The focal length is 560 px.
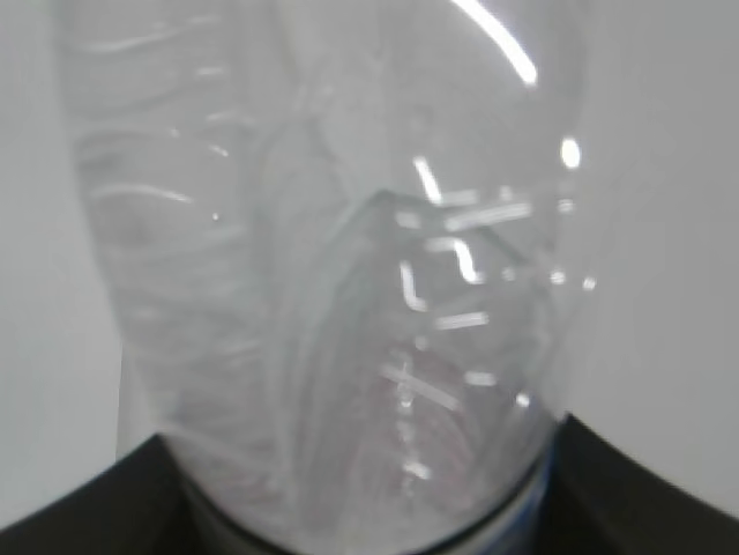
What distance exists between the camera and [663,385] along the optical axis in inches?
13.23

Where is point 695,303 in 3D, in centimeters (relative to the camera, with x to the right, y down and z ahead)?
(18.9, 2.7, 33.4)

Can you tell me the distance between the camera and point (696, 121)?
352 millimetres

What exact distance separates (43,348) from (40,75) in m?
0.189

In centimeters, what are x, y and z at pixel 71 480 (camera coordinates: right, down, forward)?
(-22.7, 16.8, 43.0)

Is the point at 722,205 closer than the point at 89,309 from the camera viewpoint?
Yes

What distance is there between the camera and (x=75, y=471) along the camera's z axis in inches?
17.20

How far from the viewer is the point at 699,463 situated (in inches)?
12.44

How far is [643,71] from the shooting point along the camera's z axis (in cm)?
37.2

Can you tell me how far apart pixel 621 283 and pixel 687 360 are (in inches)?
2.23

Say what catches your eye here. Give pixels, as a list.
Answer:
- bottle (336, 266)

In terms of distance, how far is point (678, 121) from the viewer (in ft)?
1.188

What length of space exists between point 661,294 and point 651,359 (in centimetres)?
3.9

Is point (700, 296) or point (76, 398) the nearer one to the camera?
point (700, 296)

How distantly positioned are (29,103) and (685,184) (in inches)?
16.86

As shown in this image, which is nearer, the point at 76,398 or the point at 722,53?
the point at 722,53

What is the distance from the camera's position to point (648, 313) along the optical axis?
344mm

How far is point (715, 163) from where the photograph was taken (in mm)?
344
